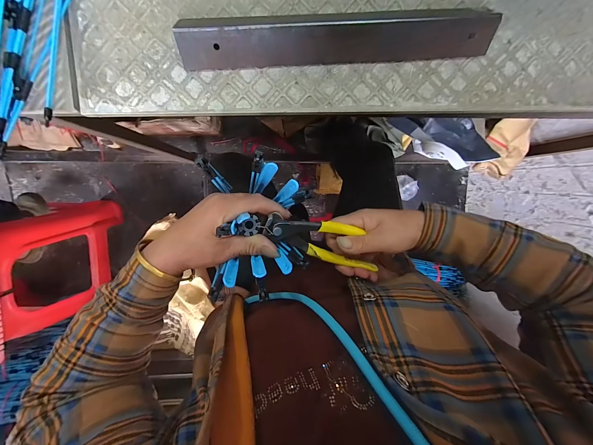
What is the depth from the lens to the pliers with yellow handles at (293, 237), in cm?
28.8
